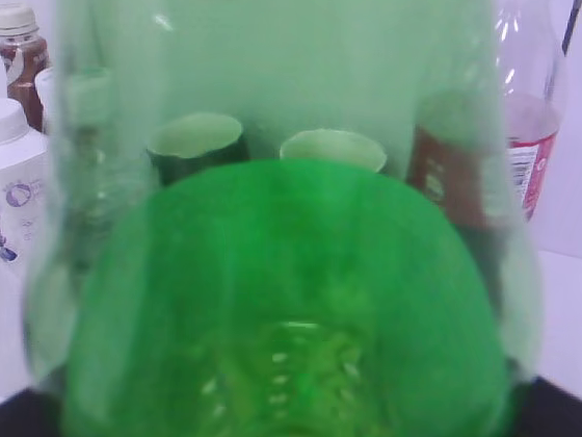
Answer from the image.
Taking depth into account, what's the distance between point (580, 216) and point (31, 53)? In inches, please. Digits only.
17.5
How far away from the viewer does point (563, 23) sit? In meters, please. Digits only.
0.333
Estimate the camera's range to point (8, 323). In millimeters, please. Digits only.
390
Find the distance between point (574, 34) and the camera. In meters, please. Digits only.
0.335
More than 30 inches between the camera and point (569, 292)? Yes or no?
No
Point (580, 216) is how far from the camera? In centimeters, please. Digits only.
40.1
